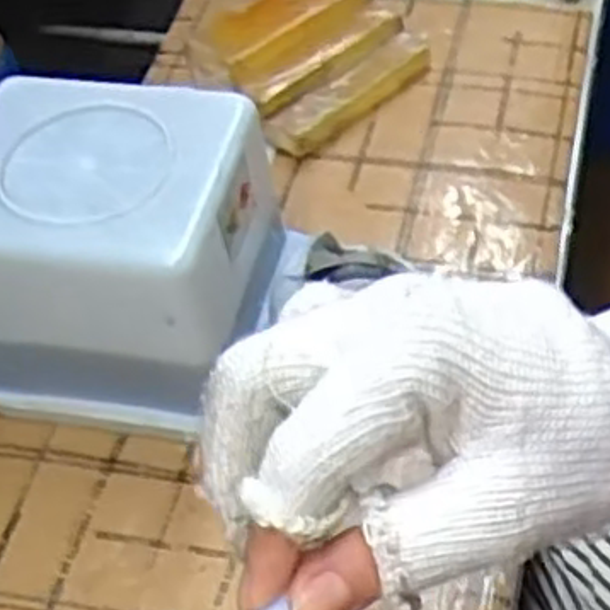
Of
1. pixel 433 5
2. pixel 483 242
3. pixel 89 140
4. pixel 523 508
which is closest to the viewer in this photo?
pixel 523 508

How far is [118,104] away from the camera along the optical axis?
0.438 meters

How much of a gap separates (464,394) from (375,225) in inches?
11.13

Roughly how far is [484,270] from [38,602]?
24.6cm

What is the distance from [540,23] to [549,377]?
1.321 feet

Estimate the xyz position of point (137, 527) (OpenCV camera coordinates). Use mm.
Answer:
(-66, 88, 427)

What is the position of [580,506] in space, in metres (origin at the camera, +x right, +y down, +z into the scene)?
(0.068, 0.049, 0.261)

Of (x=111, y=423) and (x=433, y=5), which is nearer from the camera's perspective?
(x=111, y=423)

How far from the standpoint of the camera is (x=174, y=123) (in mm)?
424

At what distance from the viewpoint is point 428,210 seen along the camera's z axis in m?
0.528

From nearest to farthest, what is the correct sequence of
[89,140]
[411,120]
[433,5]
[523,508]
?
[523,508] < [89,140] < [411,120] < [433,5]

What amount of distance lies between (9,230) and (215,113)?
0.291ft

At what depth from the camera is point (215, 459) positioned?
27.4cm

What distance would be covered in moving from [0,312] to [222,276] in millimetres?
85

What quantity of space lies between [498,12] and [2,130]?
0.307 meters

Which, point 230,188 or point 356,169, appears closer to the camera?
point 230,188

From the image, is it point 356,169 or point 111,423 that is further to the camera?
point 356,169

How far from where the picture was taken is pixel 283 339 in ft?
0.920

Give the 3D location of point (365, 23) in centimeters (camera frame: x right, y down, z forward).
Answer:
(3.2, -14.7, 58.9)

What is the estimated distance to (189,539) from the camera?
0.421m

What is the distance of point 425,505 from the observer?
0.258m

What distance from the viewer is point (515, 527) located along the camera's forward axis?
25.6cm

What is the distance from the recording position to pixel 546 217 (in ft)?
1.711
